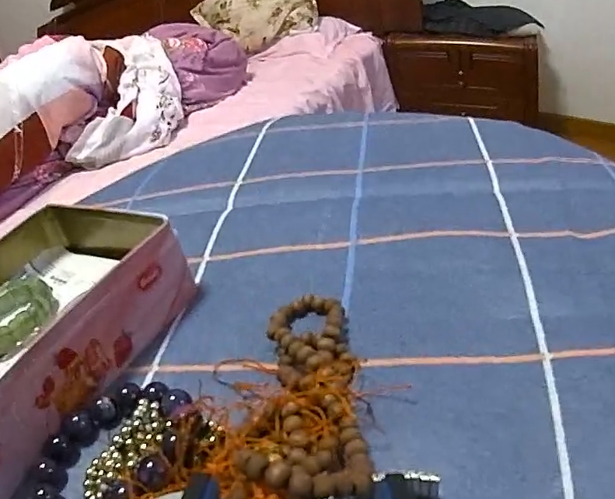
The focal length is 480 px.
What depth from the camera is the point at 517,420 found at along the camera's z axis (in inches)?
6.37

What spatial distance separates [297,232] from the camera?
29.5 cm

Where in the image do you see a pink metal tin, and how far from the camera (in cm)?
(86, 370), 20.5 cm

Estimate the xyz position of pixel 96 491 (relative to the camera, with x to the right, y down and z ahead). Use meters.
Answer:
(-0.085, 0.092, 0.158)

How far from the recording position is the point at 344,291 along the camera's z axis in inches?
9.54

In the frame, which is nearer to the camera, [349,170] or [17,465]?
[17,465]

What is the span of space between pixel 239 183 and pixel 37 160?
2.693 ft

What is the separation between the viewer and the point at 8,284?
288 millimetres

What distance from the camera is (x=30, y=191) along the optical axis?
37.61 inches

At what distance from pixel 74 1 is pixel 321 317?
8.828ft

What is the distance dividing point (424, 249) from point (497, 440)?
12.2cm

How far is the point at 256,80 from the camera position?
1343 millimetres

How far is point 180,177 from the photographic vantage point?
0.391 metres

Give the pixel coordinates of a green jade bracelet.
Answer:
(10,313)

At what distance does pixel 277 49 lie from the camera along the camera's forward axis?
156.6 centimetres

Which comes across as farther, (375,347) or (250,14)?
(250,14)

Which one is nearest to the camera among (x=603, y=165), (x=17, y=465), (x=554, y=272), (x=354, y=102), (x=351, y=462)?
(x=351, y=462)

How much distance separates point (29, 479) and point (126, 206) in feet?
0.801

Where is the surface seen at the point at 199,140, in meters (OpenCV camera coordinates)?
(-0.227, -0.243, 0.999)
